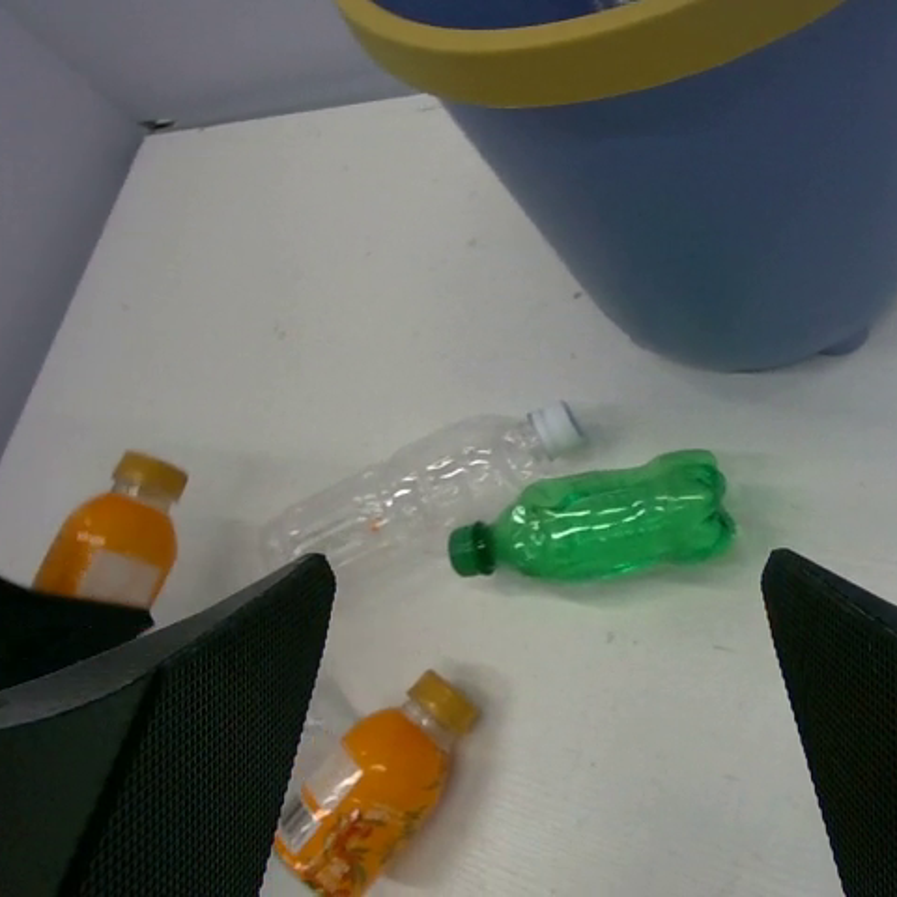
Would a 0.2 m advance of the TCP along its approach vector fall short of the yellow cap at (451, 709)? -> No
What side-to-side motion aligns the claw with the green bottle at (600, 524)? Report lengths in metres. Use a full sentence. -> The side-to-side move that centers the gripper on the green bottle at (600, 524) is 0.025 m right.
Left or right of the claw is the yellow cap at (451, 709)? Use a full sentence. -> To line up with the yellow cap at (451, 709), the gripper must shift left.
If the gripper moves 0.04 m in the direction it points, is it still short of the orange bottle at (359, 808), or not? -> No
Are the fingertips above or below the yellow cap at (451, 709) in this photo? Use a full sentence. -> In the photo, the fingertips are above the yellow cap at (451, 709).
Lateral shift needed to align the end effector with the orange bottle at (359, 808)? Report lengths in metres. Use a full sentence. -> In the left-right direction, the orange bottle at (359, 808) is displaced from the claw by 0.097 m left.
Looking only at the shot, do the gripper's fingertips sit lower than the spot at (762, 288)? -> Yes.
